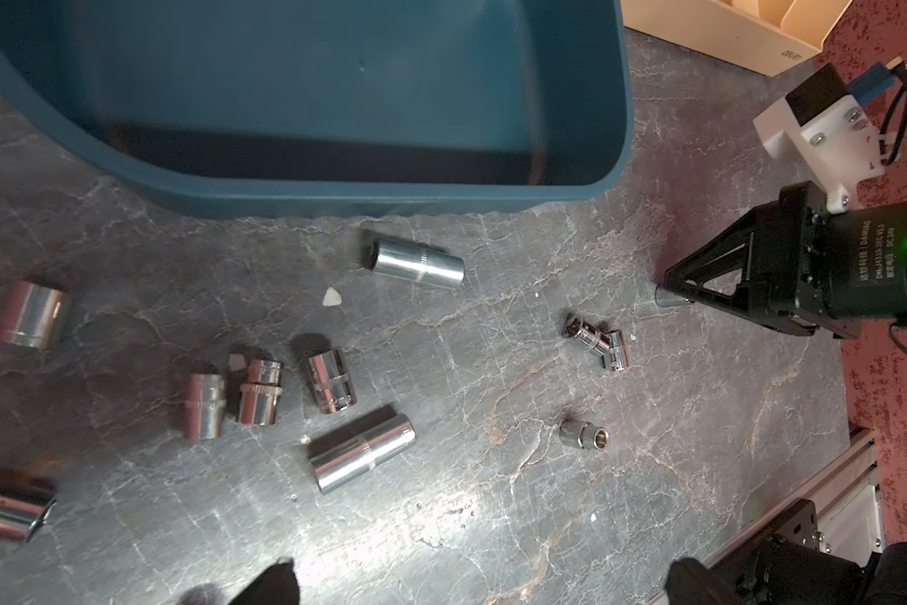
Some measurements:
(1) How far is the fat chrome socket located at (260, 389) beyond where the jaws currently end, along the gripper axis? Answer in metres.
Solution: Close to 0.081 m.
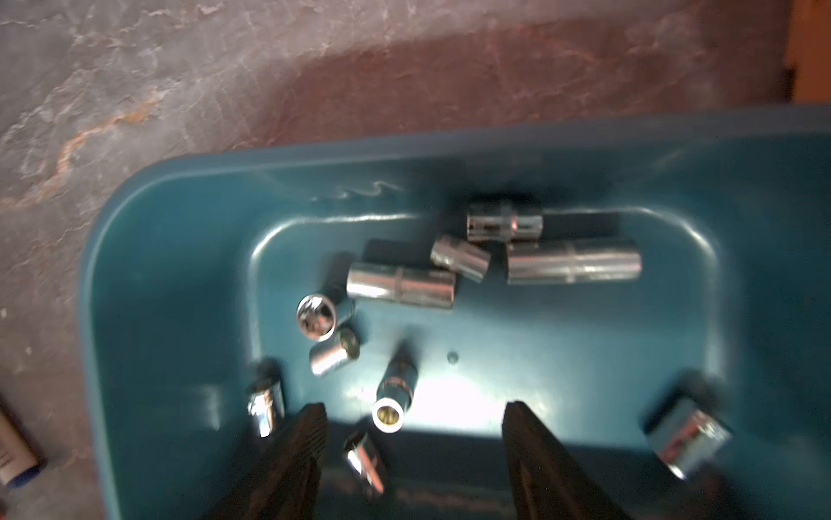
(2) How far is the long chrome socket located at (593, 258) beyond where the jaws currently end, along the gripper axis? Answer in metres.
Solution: Close to 0.038 m.
